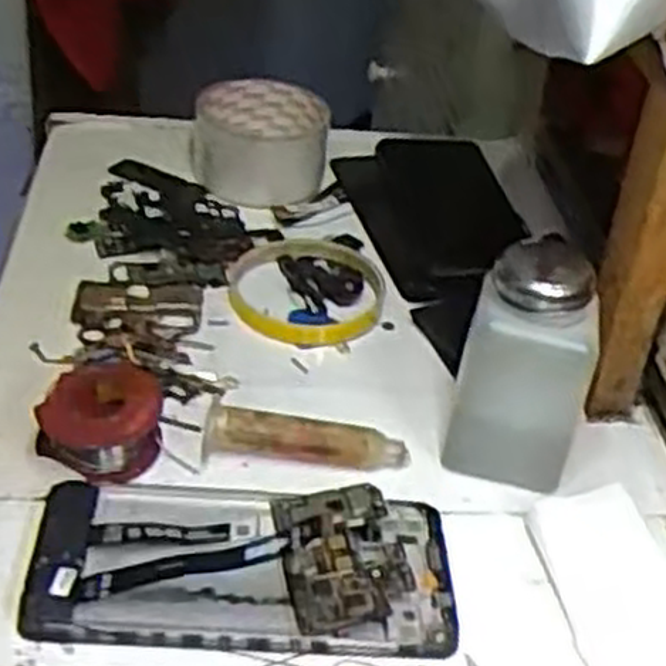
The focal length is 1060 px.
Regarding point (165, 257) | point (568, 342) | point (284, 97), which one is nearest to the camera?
point (568, 342)

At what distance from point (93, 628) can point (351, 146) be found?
43.2 cm

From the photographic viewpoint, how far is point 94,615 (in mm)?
386

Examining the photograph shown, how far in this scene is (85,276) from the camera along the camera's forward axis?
58.2 cm

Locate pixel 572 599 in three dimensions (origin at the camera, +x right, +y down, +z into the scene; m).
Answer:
(0.094, 0.104, 0.423)

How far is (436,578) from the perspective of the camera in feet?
1.383

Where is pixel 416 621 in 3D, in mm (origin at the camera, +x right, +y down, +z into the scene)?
(31, 107, 401)

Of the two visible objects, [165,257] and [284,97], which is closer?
[165,257]

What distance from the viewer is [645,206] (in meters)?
0.461

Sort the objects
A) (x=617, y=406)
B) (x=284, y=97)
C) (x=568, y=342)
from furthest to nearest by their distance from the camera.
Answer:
1. (x=284, y=97)
2. (x=617, y=406)
3. (x=568, y=342)

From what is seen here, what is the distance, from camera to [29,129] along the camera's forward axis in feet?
4.578

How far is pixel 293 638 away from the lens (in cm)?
39.1

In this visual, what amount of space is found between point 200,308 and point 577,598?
9.61 inches

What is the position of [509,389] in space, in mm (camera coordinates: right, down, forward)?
(75, 24, 453)

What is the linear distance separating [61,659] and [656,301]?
0.965 ft

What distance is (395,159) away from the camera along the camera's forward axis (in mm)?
728

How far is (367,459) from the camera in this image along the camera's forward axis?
47.7cm

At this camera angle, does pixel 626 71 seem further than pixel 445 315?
Yes

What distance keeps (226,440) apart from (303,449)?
34 millimetres

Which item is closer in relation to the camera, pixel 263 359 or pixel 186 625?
pixel 186 625

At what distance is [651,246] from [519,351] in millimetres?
81

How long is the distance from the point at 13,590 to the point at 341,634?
12.1 cm

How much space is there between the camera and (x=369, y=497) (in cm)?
44.2
